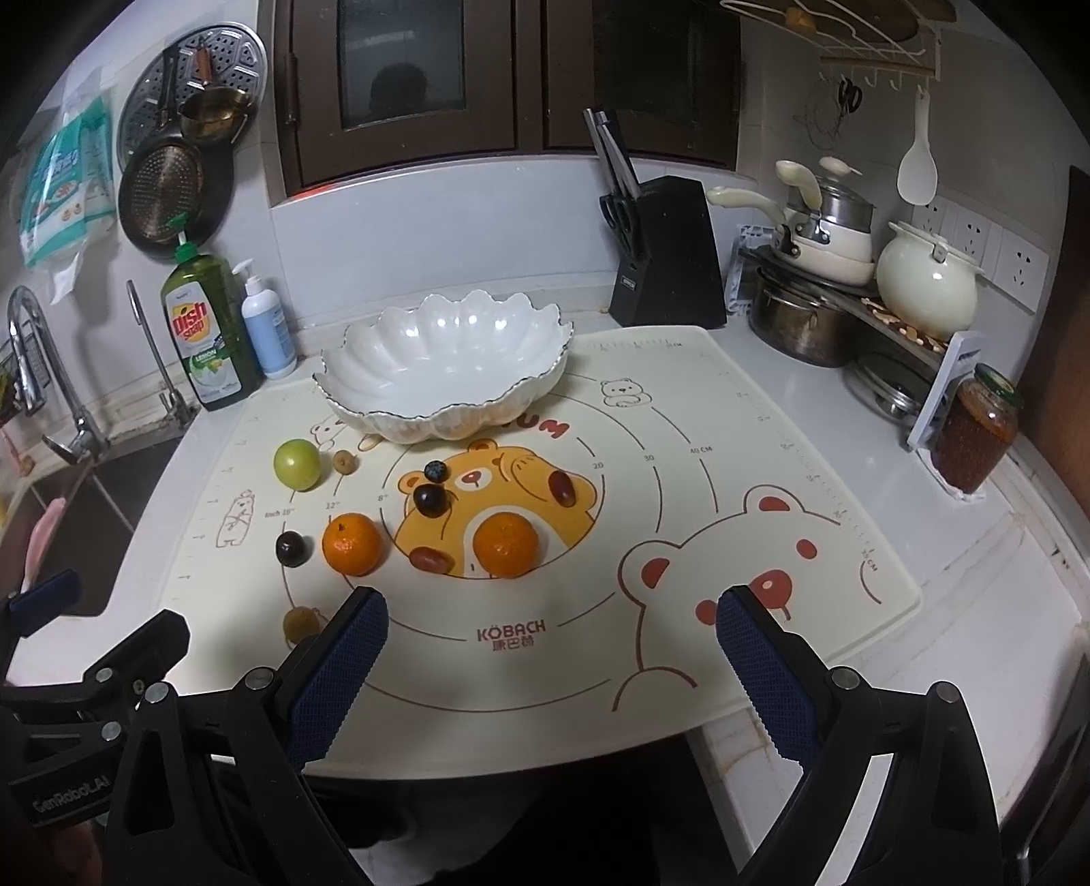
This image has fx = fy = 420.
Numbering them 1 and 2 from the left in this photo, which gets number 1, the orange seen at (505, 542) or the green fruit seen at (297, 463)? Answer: the green fruit
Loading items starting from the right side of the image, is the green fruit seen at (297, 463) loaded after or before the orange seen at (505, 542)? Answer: after
